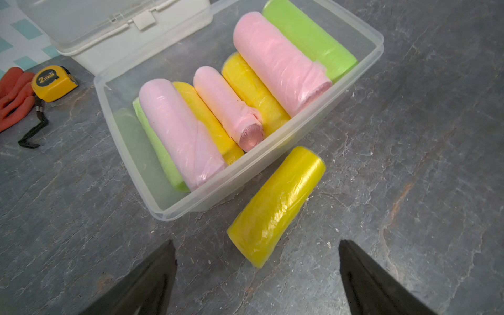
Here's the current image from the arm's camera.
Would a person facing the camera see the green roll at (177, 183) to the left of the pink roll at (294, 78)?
No
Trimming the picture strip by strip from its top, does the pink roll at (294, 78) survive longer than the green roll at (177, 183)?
No
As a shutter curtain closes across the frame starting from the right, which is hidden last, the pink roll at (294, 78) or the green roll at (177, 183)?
The green roll
